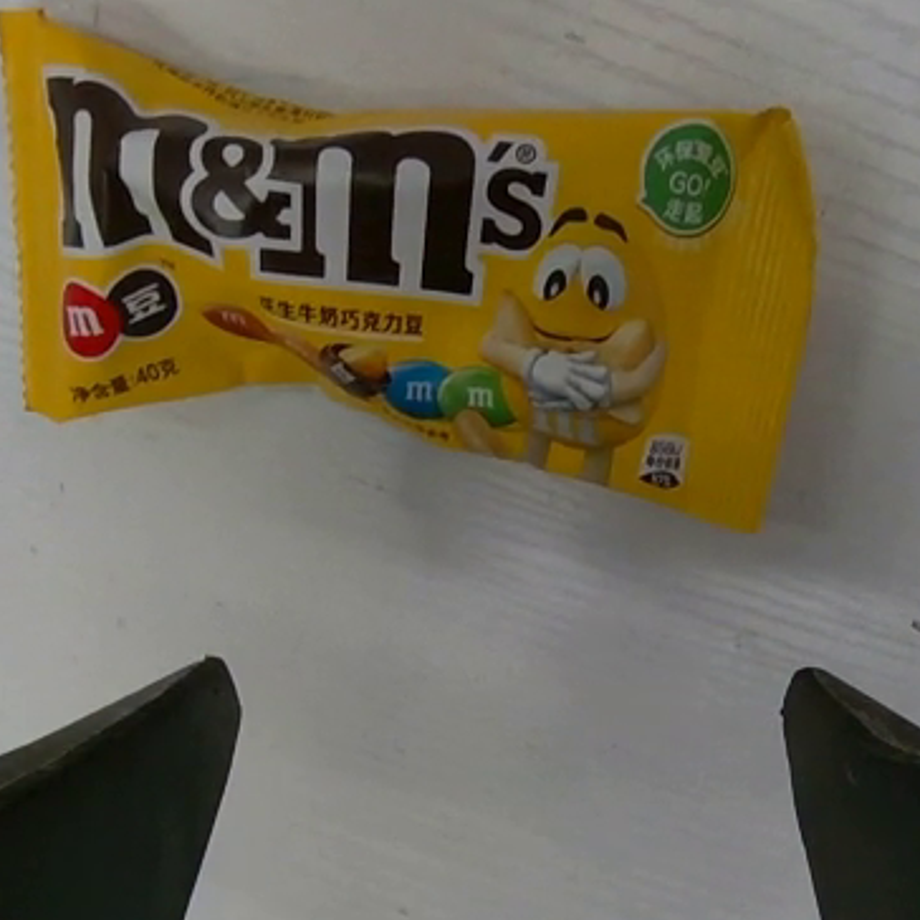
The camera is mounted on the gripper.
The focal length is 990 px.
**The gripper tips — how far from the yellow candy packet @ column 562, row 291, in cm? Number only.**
6.2

